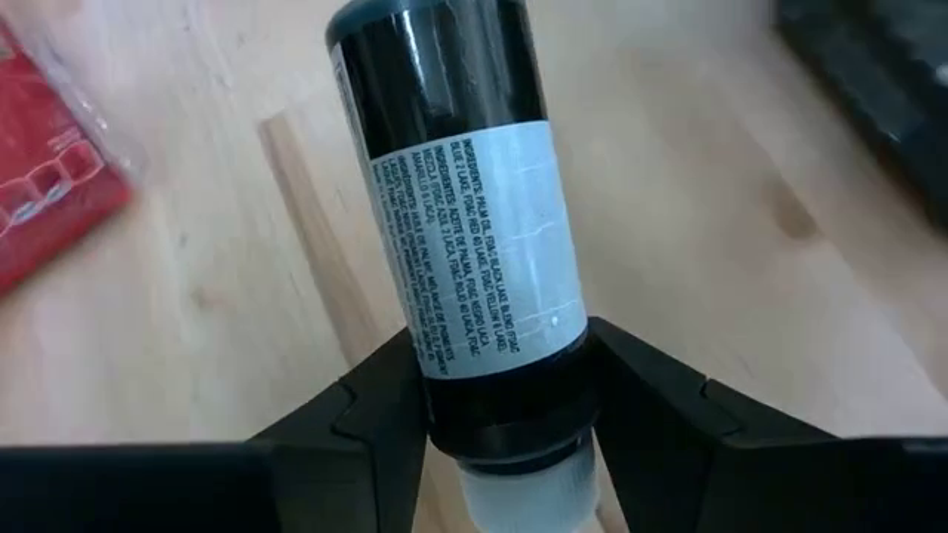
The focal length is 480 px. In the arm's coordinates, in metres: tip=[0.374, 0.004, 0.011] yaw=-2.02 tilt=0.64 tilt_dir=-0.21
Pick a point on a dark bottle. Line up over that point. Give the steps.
Dark bottle: pixel (461, 193)
Going straight down, the gripper lands at: (519, 344)
Error right in the image ≈ -0.005 m
Error up in the image ≈ 0.019 m
Image right, in the arm's axes = (cos(yaw), sin(yaw)) = (cos(-2.02), sin(-2.02)) = (-0.434, -0.901)
Image up, in the arm's axes = (-sin(yaw), cos(yaw)) = (0.901, -0.434)
Move = error right × image right + error up × image up = -0.005 × (-0.434, -0.901) + 0.019 × (0.901, -0.434) = (0.019, -0.004) m
Goal = tip + move = (0.374, 0.004) + (0.019, -0.004) = (0.393, 0.000) m
Distance to move = √(0.019² + (-0.004)²) = 0.019 m
Already lined up (within 0.02 m)? 0.019 < 0.02, so yes
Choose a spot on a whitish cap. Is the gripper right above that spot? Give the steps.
Whitish cap: pixel (510, 496)
Going straight down, the gripper lands at: (519, 344)
Error right in the image ≈ 0.000 m
Error up in the image ≈ -0.029 m
Image right, in the arm's axes = (cos(yaw), sin(yaw)) = (cos(-2.02), sin(-2.02)) = (-0.434, -0.901)
Image up, in the arm's axes = (-sin(yaw), cos(yaw)) = (0.901, -0.434)
Move = error right × image right + error up × image up = 0.000 × (-0.434, -0.901) + (-0.029) × (0.901, -0.434) = (-0.026, 0.013) m
Goal = tip + move = (0.374, 0.004) + (-0.026, 0.013) = (0.348, 0.017) m
Distance to move = √((-0.026)² + 0.013²) = 0.029 m
Lined up (within 0.02 m)? 0.029 ≥ 0.02, so no
